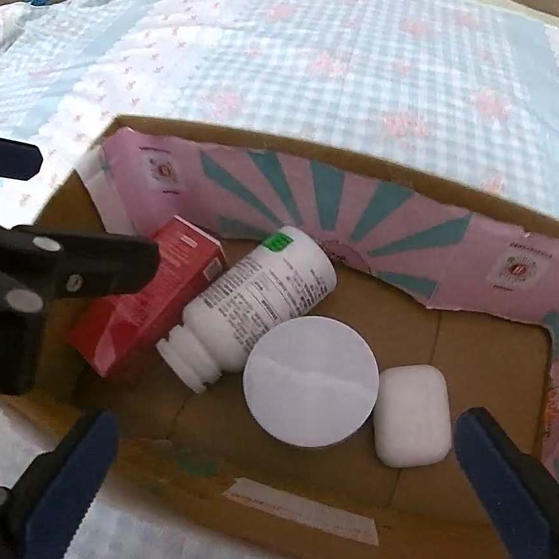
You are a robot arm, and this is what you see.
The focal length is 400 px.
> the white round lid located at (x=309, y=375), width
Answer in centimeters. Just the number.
6.8
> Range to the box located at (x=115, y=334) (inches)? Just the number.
8.4
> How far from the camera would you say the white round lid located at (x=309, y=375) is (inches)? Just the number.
7.8
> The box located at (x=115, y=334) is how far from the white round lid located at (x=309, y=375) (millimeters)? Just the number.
112
